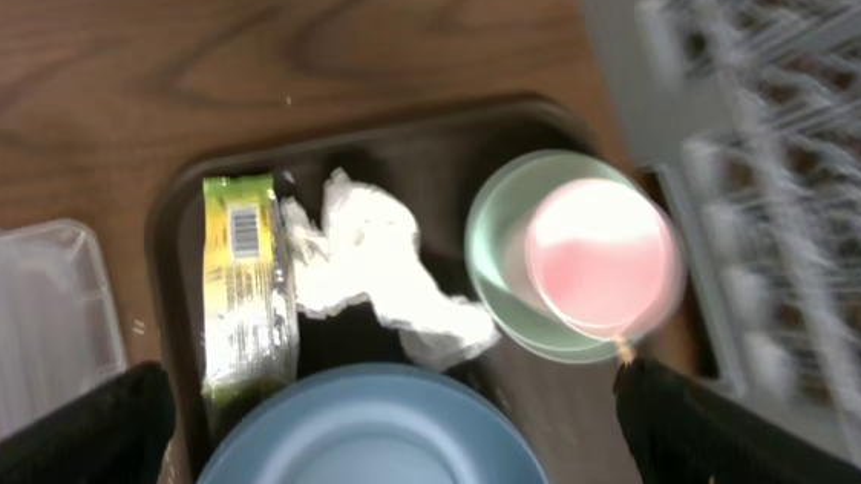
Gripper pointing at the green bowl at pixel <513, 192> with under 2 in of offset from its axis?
No.
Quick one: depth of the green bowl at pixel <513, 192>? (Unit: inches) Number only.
11.7
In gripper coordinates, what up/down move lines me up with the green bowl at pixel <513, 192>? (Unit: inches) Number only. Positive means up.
-1.9
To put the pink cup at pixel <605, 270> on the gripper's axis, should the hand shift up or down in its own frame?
down
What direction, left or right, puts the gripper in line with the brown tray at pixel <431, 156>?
right
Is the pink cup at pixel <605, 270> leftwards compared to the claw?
No.
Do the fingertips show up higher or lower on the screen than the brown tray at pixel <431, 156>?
Lower.
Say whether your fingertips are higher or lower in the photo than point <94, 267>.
Lower.
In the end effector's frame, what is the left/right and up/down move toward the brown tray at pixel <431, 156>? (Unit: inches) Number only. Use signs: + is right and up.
(1.0, -1.8)
